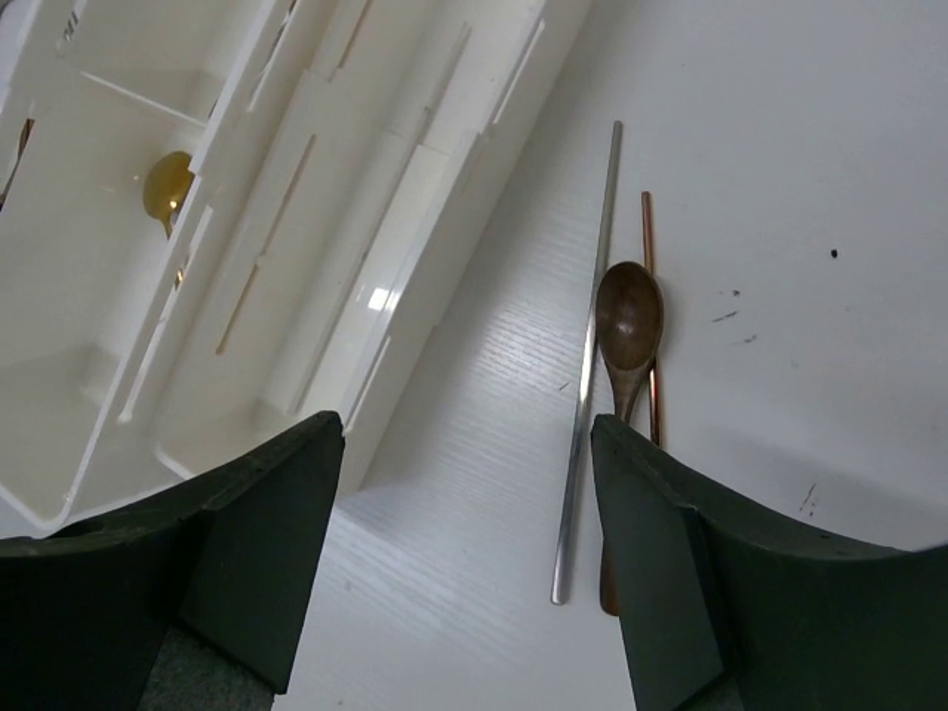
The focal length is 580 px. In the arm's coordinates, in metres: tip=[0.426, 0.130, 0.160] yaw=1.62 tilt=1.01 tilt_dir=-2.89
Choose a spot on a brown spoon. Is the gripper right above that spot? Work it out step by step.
Brown spoon: at (628, 319)
Spot straight below the gripper: (567, 421)
Error right in the image ≈ 0.031 m
Error up in the image ≈ 0.046 m
Image right, in the arm's axes = (cos(yaw), sin(yaw)) = (cos(1.62), sin(1.62)) = (-0.049, 0.999)
Image up, in the arm's axes = (-sin(yaw), cos(yaw)) = (-0.999, -0.049)
Move = error right × image right + error up × image up = 0.031 × (-0.049, 0.999) + 0.046 × (-0.999, -0.049) = (-0.047, 0.029) m
Target = tip + move = (0.426, 0.130) + (-0.047, 0.029) = (0.379, 0.159) m
Length of the move = √((-0.047)² + 0.029²) = 0.055 m
Lined up (within 0.02 m)? 0.055 ≥ 0.02, so no
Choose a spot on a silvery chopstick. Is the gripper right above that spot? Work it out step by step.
Silvery chopstick: at (588, 371)
Spot straight below the gripper: (567, 421)
Error right in the image ≈ 0.011 m
Error up in the image ≈ 0.023 m
Image right, in the arm's axes = (cos(yaw), sin(yaw)) = (cos(1.62), sin(1.62)) = (-0.049, 0.999)
Image up, in the arm's axes = (-sin(yaw), cos(yaw)) = (-0.999, -0.049)
Move = error right × image right + error up × image up = 0.011 × (-0.049, 0.999) + 0.023 × (-0.999, -0.049) = (-0.024, 0.010) m
Target = tip + move = (0.426, 0.130) + (-0.024, 0.010) = (0.402, 0.140) m
Length of the move = √((-0.024)² + 0.010²) = 0.026 m
Lined up (within 0.02 m)? 0.026 ≥ 0.02, so no
